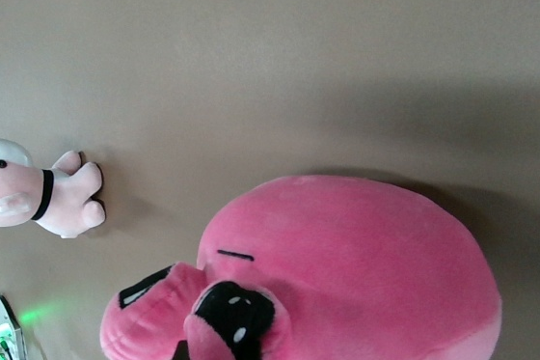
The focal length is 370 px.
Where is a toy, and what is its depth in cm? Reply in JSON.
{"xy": [363, 288], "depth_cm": 18.6}
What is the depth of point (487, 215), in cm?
23.1
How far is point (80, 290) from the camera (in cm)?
69.9
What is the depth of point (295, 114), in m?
0.302
